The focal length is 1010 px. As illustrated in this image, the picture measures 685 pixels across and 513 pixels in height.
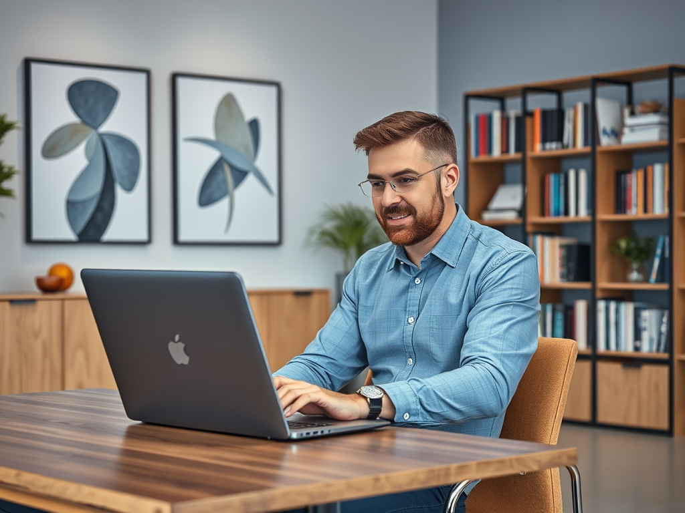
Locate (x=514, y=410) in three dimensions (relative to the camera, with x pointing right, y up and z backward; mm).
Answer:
(349, -312, -2045)

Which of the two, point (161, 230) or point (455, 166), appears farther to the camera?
point (161, 230)

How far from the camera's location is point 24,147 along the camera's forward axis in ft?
18.4

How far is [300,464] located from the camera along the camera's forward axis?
4.25ft

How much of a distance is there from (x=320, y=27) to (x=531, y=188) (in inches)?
71.1

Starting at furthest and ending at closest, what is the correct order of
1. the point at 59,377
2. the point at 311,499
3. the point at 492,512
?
1. the point at 59,377
2. the point at 492,512
3. the point at 311,499

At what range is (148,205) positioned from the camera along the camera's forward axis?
5.98 metres

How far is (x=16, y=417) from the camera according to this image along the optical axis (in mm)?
1803

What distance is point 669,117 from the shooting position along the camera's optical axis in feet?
18.0

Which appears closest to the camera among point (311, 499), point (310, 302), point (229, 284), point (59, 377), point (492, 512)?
point (311, 499)

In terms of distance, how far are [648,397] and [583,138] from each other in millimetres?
1540

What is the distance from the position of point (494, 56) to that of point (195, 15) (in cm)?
204

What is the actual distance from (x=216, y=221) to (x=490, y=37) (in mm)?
2286

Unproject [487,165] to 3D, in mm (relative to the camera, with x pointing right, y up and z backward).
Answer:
(948, 593, -6605)

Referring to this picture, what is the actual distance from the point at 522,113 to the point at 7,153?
3.02m

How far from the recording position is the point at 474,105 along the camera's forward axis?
707cm

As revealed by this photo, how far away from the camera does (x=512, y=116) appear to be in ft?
20.8

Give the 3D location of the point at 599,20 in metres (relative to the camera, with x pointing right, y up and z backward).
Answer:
(1.59, 1.46, -6.23)

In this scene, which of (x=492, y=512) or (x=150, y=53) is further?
(x=150, y=53)

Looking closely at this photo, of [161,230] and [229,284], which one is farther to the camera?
[161,230]

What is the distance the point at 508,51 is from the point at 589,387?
7.70ft

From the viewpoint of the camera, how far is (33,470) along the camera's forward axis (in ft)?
4.24

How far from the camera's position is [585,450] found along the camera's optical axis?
505 centimetres
